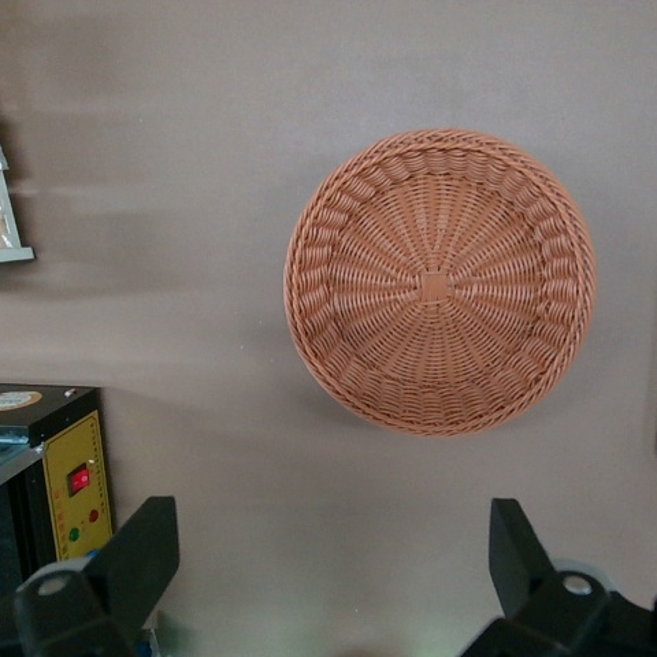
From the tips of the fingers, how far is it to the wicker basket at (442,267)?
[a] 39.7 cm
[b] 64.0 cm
a

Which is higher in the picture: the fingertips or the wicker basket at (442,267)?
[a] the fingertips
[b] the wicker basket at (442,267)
b

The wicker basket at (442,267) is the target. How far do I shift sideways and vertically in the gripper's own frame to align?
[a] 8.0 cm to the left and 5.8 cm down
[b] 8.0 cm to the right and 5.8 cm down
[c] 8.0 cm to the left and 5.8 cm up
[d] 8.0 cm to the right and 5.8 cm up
d

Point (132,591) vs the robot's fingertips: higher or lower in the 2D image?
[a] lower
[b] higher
a

